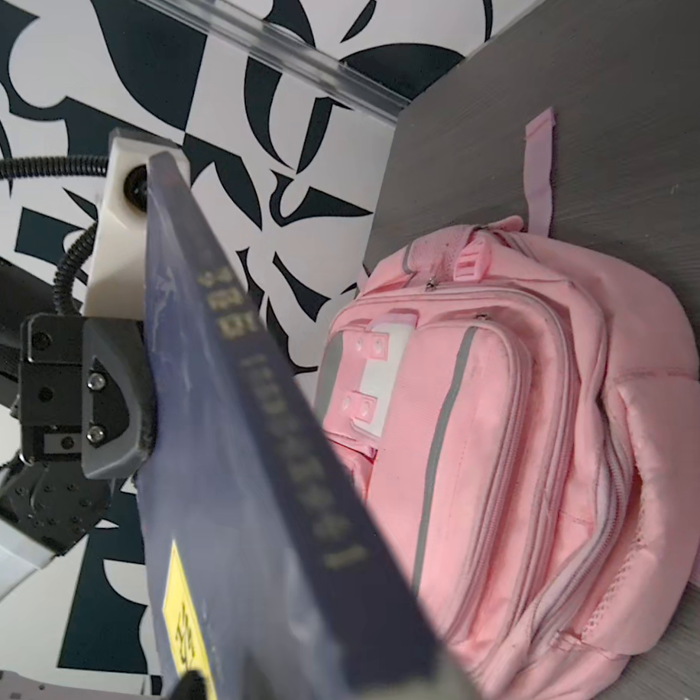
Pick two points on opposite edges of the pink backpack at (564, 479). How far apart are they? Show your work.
Actual span: about 32.5 cm
Edges: (425, 236), (656, 640)
Apparent span = sqrt((656 - 425)^2 + (640 - 236)^2) = 465 px
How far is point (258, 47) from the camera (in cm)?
69.0
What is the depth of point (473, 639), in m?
0.308
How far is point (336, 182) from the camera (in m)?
0.760
